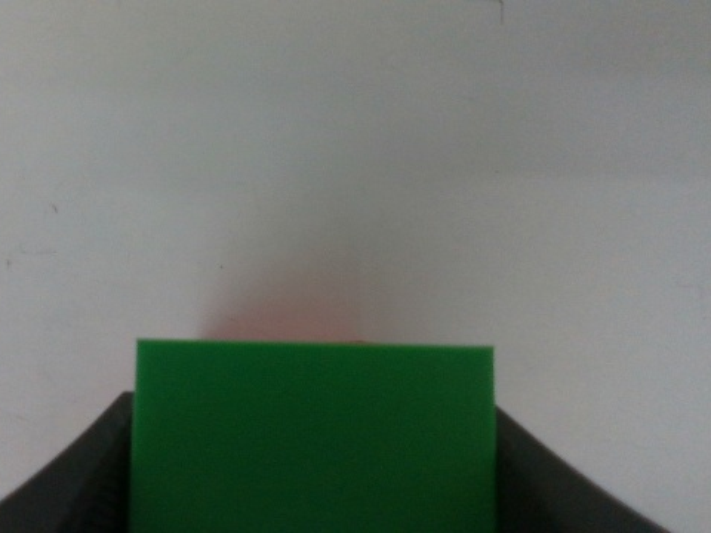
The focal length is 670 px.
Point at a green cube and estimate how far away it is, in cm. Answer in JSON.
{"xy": [299, 437], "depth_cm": 10.4}
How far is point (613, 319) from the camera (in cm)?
20.3
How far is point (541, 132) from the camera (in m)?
0.20
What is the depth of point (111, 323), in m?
0.19
